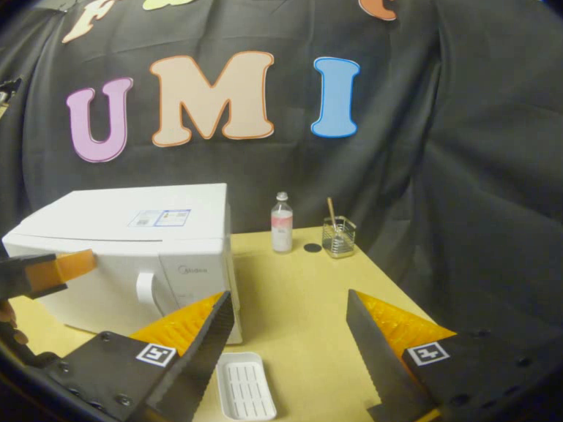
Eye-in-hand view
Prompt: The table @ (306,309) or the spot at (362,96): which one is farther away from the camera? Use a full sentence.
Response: Between the table @ (306,309) and the spot at (362,96), the object deeper in the scene is the spot at (362,96).

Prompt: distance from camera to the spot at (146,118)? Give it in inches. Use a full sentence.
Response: From the lens, the spot at (146,118) is about 21.9 inches away.

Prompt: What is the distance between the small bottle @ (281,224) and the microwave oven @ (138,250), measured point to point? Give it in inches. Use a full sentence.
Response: Taking depth into account, the small bottle @ (281,224) and the microwave oven @ (138,250) are 17.1 inches apart.

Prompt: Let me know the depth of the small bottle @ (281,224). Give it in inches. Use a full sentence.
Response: Measured from the camera, the small bottle @ (281,224) is 25.2 inches away.

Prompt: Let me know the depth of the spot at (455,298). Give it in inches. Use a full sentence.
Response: Along the camera's viewing axis, the spot at (455,298) is 27.9 inches out.

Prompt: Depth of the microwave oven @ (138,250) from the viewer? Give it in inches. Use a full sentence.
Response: In camera coordinates, the microwave oven @ (138,250) has a depth of 9.5 inches.

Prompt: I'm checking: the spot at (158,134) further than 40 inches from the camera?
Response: no

